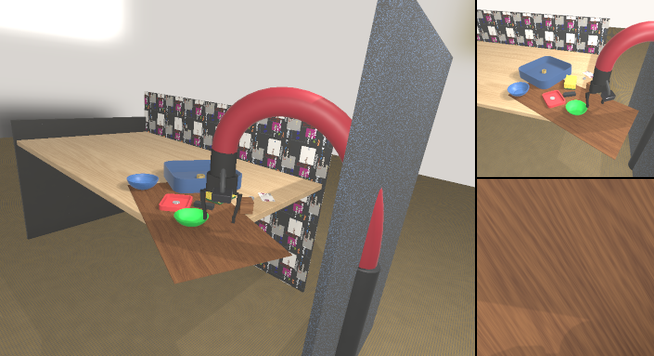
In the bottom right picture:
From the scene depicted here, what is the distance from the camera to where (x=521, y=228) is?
12.5 centimetres

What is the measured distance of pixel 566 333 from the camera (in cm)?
13.4

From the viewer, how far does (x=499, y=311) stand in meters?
0.12

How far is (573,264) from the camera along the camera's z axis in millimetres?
132

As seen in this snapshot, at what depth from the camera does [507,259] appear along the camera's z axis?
124 mm

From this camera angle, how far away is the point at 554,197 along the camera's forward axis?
0.13 meters
